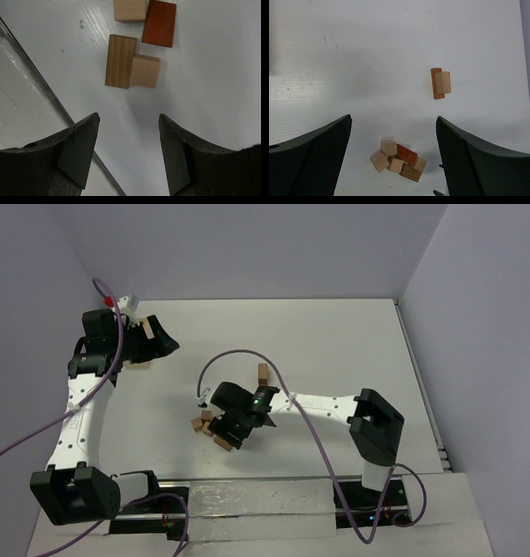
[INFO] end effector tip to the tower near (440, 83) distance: 32 cm
